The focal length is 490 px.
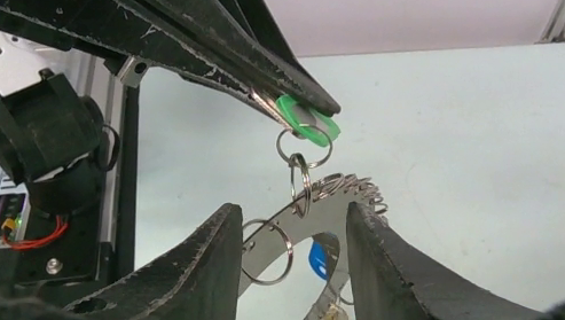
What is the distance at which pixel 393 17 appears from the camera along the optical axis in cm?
79.8

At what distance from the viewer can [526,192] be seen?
56.5 cm

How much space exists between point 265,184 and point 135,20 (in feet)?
1.339

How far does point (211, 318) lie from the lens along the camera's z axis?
0.092 metres

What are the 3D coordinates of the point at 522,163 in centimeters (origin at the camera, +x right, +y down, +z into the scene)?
(29.6, 0.4, 59.9)

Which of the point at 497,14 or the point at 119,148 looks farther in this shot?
the point at 497,14

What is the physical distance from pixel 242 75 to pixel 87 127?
30.8 centimetres

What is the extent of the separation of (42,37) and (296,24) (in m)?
0.650

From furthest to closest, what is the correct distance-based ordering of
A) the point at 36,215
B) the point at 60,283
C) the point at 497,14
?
the point at 497,14, the point at 36,215, the point at 60,283

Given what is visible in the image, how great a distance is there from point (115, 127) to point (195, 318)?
0.569m

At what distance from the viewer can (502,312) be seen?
0.070 meters

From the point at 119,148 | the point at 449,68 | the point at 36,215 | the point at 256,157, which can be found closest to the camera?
the point at 36,215

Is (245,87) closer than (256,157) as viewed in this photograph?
Yes

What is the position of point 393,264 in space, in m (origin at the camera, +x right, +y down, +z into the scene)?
(0.022, 0.020, 0.095)

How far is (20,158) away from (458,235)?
0.426 meters

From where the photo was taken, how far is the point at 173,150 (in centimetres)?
59.3

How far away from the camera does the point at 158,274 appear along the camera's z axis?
0.299 feet

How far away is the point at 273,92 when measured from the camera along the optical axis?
17.0 cm

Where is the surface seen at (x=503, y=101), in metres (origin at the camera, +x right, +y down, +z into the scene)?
(0.312, -0.082, 0.683)

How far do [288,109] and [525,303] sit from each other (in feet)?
1.339

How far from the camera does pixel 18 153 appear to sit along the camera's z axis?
15.82 inches

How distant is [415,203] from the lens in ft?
1.798

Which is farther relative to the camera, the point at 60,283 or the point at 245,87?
the point at 60,283
